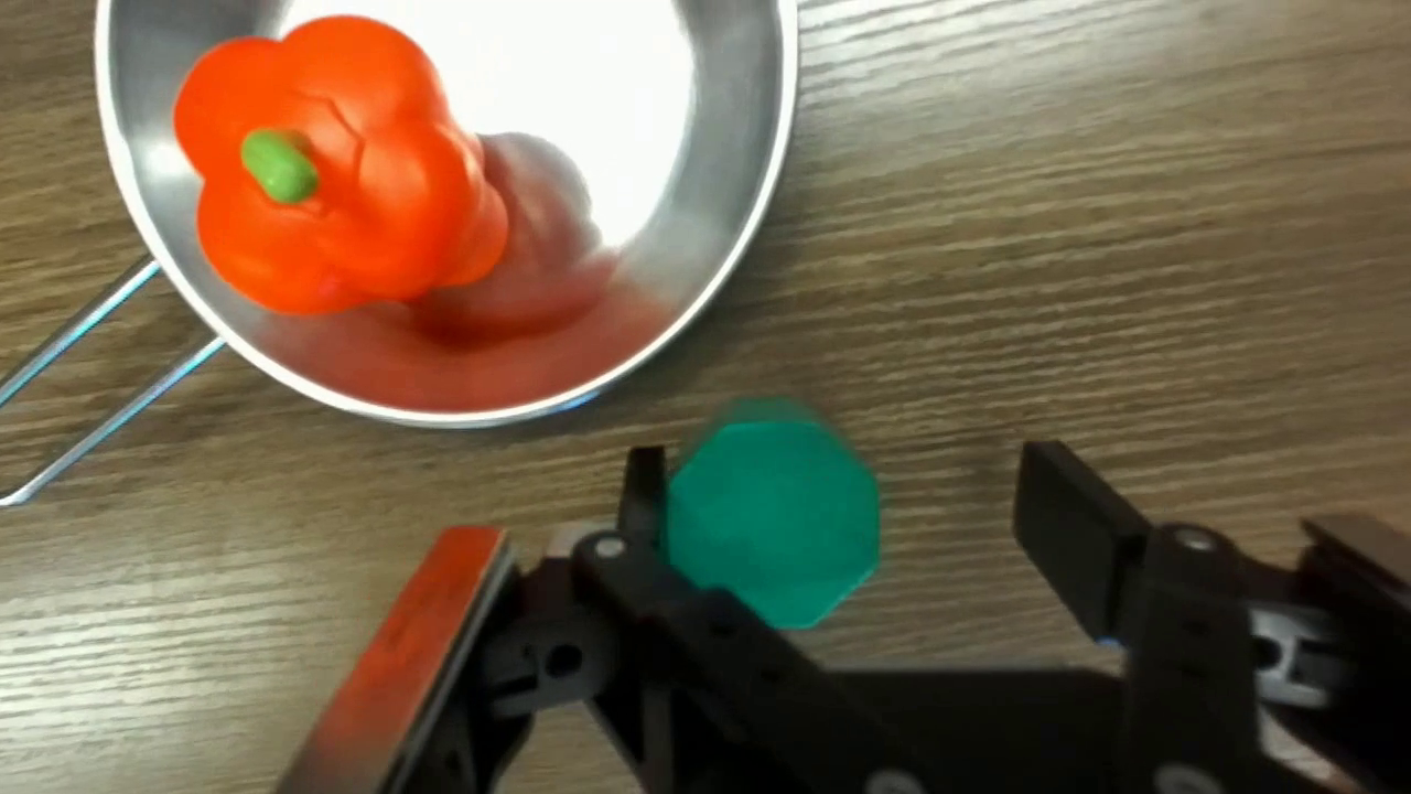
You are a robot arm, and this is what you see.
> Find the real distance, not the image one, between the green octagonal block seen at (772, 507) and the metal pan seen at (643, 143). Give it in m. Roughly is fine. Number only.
0.09
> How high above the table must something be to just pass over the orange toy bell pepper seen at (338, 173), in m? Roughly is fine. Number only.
0.08
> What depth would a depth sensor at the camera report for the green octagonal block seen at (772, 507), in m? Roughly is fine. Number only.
0.15
